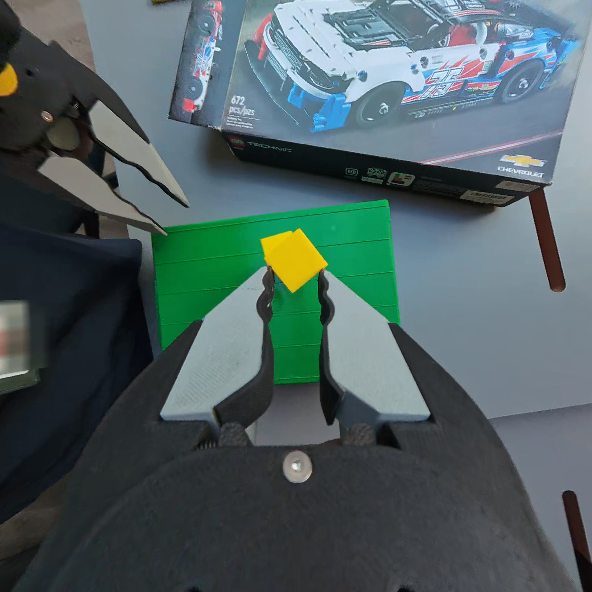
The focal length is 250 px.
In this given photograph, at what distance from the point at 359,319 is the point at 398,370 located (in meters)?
0.03

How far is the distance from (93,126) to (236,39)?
230mm

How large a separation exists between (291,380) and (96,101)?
0.29 metres

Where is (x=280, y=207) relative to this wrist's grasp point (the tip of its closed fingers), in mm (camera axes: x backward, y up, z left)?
(-219, 119, 23)

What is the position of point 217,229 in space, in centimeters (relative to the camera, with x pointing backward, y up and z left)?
(-27.5, 7.3, 8.7)

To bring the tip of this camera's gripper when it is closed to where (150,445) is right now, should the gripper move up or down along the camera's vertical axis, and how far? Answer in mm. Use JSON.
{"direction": "down", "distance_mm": 48}

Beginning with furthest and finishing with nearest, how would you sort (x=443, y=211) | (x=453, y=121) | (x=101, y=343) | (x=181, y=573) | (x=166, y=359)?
(x=443, y=211)
(x=101, y=343)
(x=453, y=121)
(x=166, y=359)
(x=181, y=573)

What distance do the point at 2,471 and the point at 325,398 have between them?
0.34m

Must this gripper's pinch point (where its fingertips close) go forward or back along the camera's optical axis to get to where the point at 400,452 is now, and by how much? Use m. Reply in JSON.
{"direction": "back", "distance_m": 0.100}

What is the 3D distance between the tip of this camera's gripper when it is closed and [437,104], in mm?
292

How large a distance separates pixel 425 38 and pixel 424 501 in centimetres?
42.9

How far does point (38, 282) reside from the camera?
0.26 m

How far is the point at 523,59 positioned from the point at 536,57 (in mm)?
13

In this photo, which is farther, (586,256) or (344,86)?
(586,256)

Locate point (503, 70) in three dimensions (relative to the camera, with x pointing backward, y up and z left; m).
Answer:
(-0.276, 0.250, -0.230)

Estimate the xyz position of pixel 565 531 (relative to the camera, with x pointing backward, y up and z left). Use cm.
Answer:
(-38.8, -36.8, -42.1)

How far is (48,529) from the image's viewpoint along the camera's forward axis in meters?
1.31

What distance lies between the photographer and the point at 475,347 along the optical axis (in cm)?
34.5

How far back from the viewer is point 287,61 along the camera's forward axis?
30.0 centimetres

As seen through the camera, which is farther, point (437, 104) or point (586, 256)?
point (586, 256)

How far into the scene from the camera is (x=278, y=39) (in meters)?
0.30

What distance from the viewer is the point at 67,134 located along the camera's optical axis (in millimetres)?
200

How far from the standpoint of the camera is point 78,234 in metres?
0.35

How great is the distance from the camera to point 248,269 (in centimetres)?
27.1

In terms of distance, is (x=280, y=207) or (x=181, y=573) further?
(x=280, y=207)

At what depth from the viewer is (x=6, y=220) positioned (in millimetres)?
712

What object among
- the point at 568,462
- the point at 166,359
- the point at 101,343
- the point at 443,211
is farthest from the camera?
the point at 568,462
